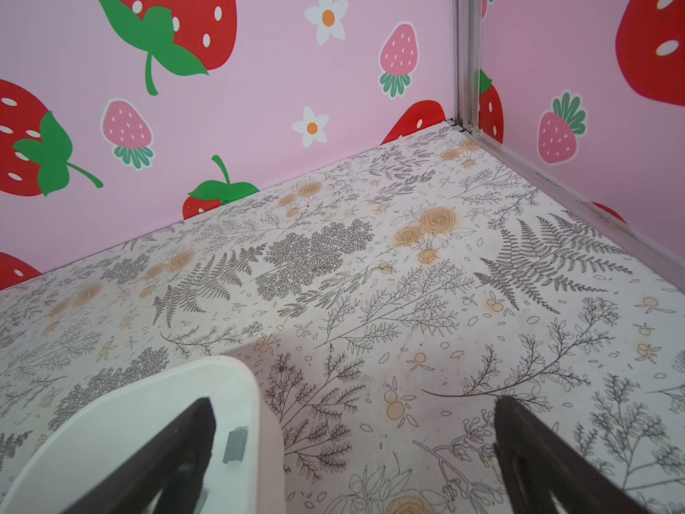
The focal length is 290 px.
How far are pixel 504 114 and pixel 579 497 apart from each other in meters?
0.507

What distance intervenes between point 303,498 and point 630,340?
24.7 centimetres

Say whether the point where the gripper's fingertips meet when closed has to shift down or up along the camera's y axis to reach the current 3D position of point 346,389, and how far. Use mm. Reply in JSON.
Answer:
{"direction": "down", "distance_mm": 51}

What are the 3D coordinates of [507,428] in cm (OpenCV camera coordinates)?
(5.0, 4.8, 8.6)

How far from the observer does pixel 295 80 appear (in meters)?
0.456

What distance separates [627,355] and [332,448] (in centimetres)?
21.4

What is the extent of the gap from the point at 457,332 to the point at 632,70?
0.896 feet

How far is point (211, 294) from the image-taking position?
0.364 metres

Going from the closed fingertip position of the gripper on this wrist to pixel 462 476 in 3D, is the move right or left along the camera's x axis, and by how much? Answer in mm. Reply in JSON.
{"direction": "right", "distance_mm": 71}

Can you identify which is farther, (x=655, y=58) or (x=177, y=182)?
(x=177, y=182)

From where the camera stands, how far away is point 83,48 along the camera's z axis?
1.292 ft

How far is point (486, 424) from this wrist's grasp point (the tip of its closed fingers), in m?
0.144

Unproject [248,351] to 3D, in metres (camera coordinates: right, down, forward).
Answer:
(-0.091, 0.086, 0.288)

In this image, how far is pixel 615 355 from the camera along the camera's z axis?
0.632 feet

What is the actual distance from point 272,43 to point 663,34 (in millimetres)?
435

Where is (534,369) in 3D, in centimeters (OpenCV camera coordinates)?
(13.9, 7.6, 20.2)

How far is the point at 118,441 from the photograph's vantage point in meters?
0.228

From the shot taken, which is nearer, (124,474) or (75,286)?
(124,474)

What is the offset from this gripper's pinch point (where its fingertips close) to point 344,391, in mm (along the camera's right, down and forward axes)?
(-1, 52, 136)

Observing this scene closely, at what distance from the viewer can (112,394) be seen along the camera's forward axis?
21.5 cm

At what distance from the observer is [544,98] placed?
0.353 m

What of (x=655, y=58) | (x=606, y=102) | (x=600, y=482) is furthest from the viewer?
(x=606, y=102)

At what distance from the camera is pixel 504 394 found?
198 millimetres

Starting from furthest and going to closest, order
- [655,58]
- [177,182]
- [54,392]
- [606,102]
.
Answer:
1. [177,182]
2. [54,392]
3. [606,102]
4. [655,58]

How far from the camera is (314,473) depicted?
0.657ft

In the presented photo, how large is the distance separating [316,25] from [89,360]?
504 millimetres
